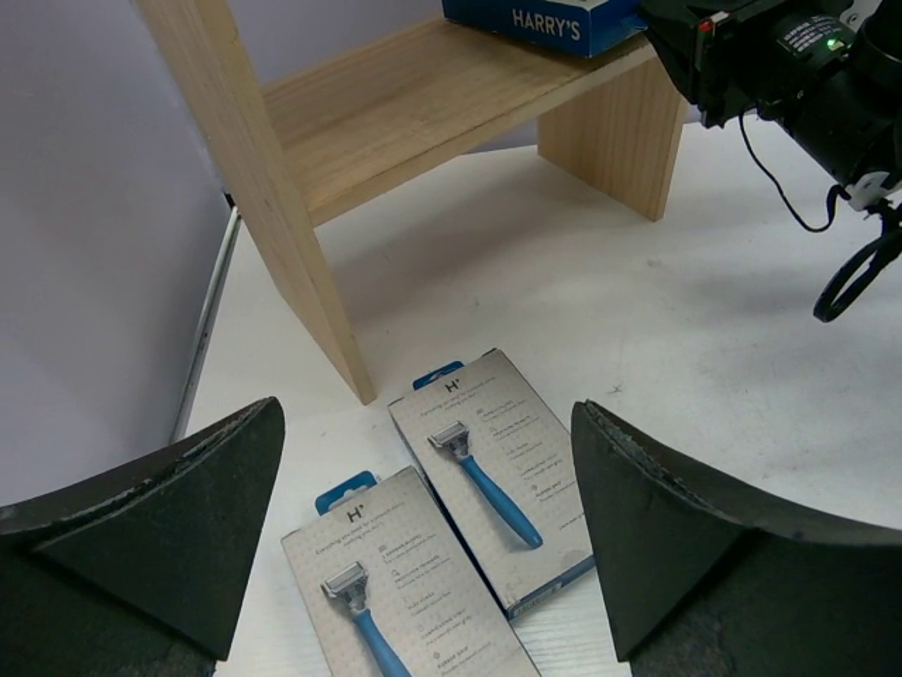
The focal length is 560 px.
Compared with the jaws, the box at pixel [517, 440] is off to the right.
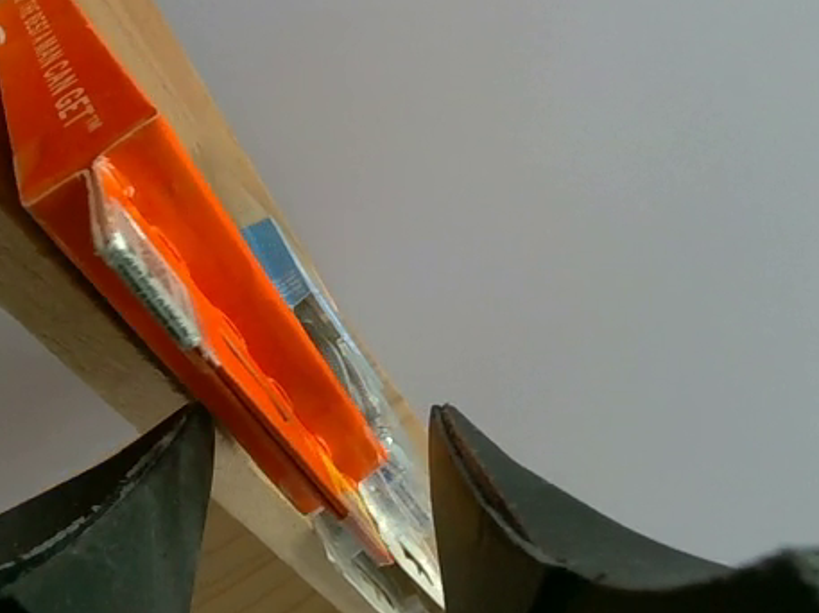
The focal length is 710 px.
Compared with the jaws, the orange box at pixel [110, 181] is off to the left.
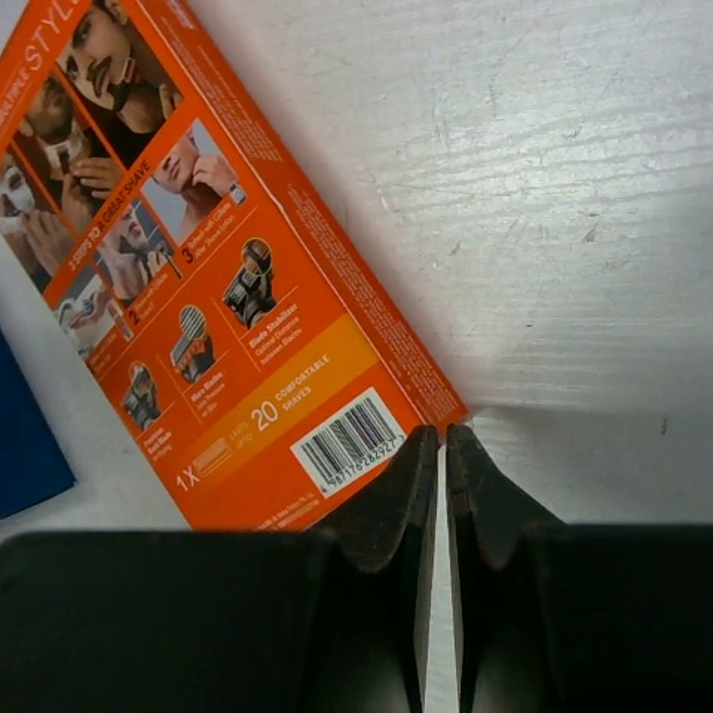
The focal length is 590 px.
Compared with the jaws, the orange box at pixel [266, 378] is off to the left.
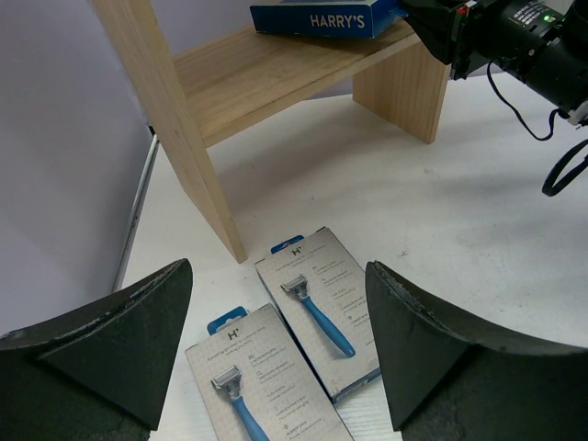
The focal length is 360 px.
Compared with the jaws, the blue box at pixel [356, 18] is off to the right.
